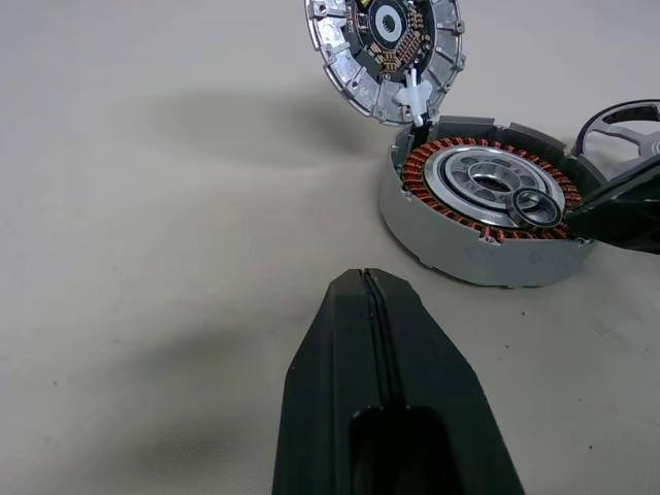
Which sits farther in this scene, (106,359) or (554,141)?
(554,141)

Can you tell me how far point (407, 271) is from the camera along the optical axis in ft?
0.53

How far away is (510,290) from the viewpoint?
0.521ft

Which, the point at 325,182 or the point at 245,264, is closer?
the point at 245,264

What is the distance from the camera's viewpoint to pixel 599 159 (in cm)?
22.0

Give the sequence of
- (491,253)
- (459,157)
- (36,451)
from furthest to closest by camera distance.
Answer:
(459,157), (491,253), (36,451)

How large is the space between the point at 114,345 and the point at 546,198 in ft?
0.54

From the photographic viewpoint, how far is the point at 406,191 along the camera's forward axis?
0.513ft

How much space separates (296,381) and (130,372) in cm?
8.2

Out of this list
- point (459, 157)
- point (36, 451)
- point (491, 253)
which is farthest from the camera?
point (459, 157)

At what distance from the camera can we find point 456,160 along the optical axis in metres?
0.18

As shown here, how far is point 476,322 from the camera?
0.486ft

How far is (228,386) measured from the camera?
0.402ft

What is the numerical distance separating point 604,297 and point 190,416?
0.515 ft

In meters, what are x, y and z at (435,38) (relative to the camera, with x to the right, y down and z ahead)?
(0.051, -0.101, 0.197)

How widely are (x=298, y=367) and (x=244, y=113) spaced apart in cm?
20.1

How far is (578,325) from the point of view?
0.15 meters

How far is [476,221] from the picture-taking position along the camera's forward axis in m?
0.15

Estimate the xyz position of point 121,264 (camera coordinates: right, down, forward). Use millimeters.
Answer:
(-79, 6, 153)

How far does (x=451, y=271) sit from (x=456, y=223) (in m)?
0.02

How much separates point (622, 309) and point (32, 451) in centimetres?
20.0

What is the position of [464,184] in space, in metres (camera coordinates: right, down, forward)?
(0.054, -0.026, 0.166)
